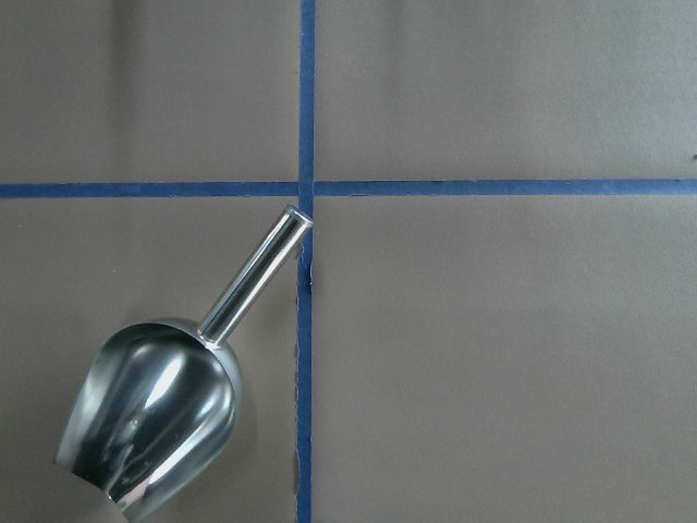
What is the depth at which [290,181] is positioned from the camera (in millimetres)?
346

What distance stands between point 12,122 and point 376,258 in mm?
275

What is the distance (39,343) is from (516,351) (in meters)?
0.331

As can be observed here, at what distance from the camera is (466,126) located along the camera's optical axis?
0.340 metres

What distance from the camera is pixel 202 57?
350 millimetres

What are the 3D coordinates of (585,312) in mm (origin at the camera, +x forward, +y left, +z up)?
(335, -157, -35)

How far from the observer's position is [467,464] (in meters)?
0.338

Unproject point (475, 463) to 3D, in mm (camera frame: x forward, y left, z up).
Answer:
(338, -84, -137)

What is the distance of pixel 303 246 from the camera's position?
0.345 m

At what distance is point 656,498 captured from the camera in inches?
13.05

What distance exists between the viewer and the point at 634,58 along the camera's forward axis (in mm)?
335

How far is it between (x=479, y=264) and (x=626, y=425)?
0.472 feet

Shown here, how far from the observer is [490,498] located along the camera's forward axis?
1.106ft

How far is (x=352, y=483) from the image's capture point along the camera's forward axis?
1.122 feet

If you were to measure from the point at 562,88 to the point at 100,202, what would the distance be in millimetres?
326

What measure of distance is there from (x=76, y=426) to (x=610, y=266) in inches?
14.26

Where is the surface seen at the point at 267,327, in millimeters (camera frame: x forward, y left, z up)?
(346, 57, -46)

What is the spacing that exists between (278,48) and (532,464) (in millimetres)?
330
